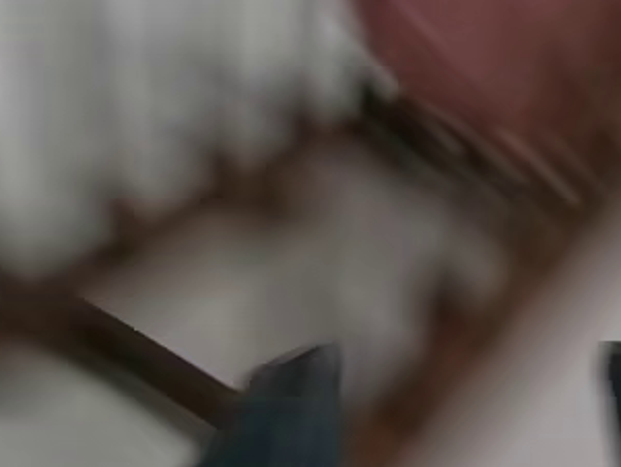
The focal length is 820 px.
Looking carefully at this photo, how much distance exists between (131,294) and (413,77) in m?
0.131

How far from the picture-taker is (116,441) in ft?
0.652

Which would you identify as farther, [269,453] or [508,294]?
[508,294]

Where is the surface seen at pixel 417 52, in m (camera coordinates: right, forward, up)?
(0.039, 0.293, 0.064)

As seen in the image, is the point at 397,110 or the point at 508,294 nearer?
the point at 508,294

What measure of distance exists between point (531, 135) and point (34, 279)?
0.546ft

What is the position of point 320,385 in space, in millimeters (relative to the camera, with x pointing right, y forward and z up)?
(1, 88, -17)

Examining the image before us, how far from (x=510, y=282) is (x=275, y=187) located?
0.318 ft

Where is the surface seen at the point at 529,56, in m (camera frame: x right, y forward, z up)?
(0.072, 0.265, 0.058)

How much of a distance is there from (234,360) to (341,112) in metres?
0.136

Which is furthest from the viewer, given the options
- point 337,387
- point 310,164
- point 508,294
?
point 310,164

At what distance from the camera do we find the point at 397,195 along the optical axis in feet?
0.976

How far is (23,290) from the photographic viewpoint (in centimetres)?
22.8

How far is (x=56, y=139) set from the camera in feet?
1.050

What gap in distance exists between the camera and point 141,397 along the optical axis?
0.680ft

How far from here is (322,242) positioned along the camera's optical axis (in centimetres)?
27.0

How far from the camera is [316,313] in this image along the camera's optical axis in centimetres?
24.1

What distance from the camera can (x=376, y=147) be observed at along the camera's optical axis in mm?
322

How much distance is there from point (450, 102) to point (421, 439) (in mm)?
149

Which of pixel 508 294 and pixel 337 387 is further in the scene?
pixel 508 294

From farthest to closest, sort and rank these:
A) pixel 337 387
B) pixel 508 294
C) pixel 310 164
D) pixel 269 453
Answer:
pixel 310 164, pixel 508 294, pixel 337 387, pixel 269 453

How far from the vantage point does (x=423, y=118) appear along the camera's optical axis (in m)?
0.311

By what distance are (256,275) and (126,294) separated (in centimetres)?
3.9
